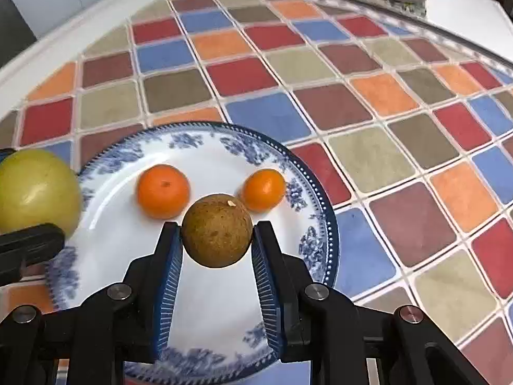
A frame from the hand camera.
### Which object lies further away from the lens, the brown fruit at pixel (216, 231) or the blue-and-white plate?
blue-and-white plate

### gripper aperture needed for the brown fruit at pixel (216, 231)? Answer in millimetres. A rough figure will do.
26

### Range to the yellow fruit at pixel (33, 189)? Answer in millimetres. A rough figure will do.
121

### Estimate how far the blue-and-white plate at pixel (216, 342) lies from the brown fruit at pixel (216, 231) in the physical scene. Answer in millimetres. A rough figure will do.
112

